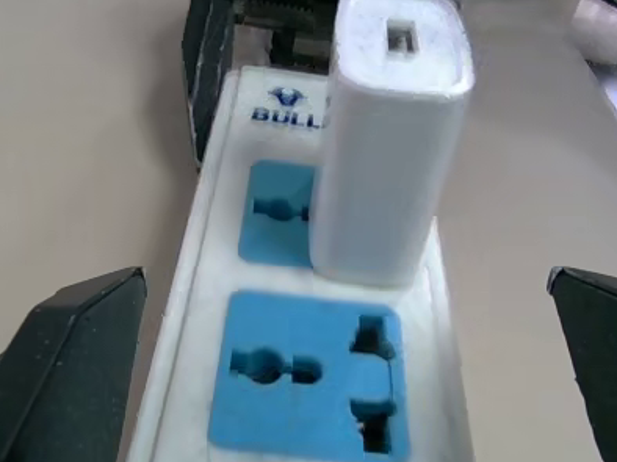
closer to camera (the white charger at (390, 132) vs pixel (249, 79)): The white charger at (390, 132)
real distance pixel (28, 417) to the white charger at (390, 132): 6.6 cm
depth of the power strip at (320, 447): 10.0 cm
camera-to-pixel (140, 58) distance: 23.4 cm
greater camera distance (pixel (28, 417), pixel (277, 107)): Pixel (277, 107)
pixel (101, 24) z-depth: 24.6 cm
